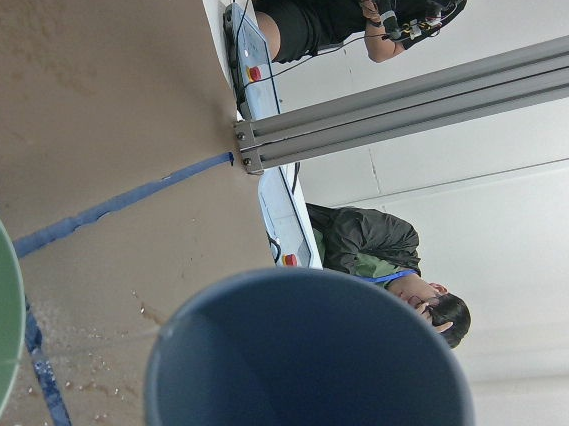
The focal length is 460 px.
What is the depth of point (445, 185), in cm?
236.4
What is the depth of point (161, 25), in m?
0.464
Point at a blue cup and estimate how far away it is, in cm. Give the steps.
Position in the image: (210, 370)
Edges: (154, 347), (447, 347)
Size in pixels = 447 - 154 = 293 px
Actual size ≈ 10.0 cm
Distance = focal length × actual size / size in pixels = 460 × 10.0 / 293 = 15.7 cm
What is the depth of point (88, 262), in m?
0.292
